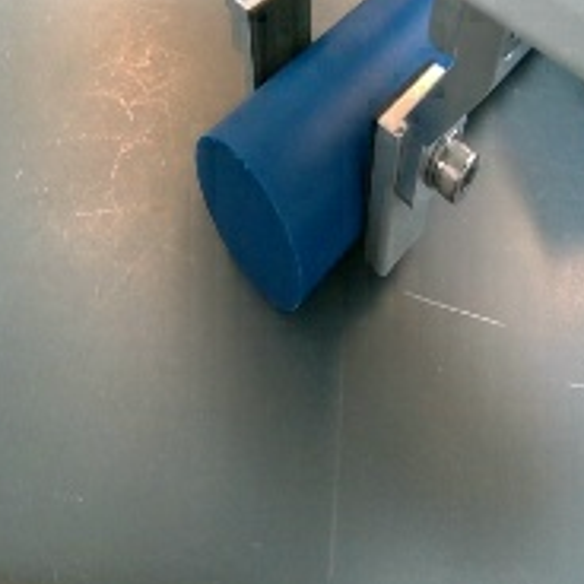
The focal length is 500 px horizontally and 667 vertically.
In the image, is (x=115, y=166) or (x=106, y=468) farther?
(x=115, y=166)

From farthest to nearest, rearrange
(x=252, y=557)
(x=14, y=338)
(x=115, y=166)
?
(x=115, y=166)
(x=14, y=338)
(x=252, y=557)

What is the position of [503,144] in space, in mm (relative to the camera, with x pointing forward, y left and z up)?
(166, -73, 38)

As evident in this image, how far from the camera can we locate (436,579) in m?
0.113

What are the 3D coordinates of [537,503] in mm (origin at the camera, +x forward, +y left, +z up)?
(120, -60, -39)

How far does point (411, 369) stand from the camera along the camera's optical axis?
0.134 meters

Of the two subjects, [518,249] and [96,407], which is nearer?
[96,407]

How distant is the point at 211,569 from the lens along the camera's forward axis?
0.374 feet

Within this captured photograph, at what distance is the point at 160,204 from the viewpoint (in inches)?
6.09

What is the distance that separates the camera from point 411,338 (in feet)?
0.450

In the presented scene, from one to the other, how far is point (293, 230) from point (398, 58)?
52 mm

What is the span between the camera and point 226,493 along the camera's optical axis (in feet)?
0.396

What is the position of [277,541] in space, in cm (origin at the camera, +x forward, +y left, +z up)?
(11.7, 0.3, -4.4)

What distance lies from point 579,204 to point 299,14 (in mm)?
100

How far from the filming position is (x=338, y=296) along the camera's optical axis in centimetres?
14.2

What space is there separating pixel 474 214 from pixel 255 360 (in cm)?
7.8

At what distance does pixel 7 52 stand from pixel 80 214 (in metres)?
0.068

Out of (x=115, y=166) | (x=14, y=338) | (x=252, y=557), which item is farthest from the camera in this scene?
(x=115, y=166)

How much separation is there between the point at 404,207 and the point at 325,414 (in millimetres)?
45

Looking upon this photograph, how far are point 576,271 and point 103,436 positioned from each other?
0.139m

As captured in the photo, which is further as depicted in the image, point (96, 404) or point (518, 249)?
point (518, 249)

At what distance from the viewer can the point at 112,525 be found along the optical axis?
118 mm

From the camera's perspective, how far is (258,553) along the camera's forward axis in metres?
0.115
